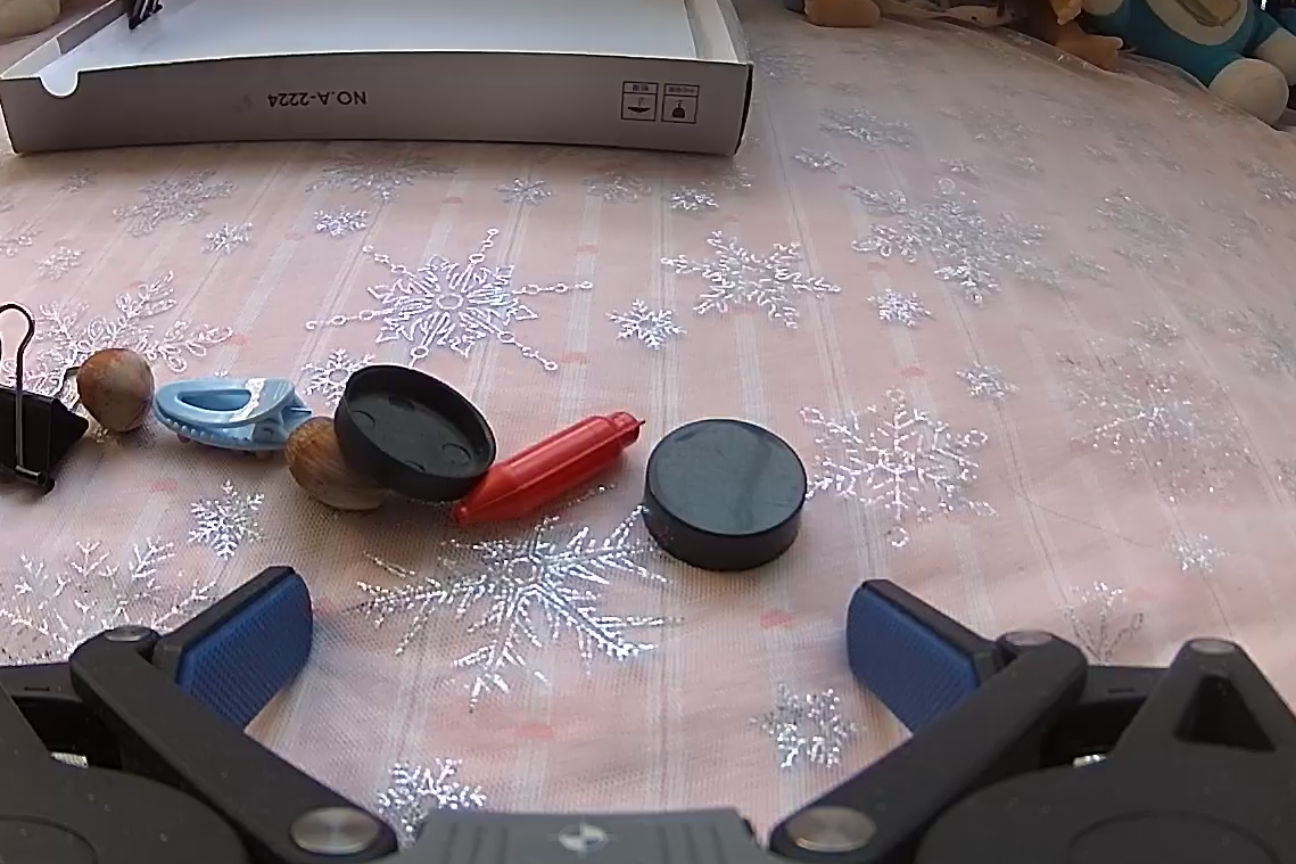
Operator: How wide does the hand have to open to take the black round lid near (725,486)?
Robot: approximately 3 cm
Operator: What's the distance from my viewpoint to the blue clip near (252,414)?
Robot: approximately 17 cm
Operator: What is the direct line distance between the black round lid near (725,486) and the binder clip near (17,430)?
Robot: approximately 16 cm
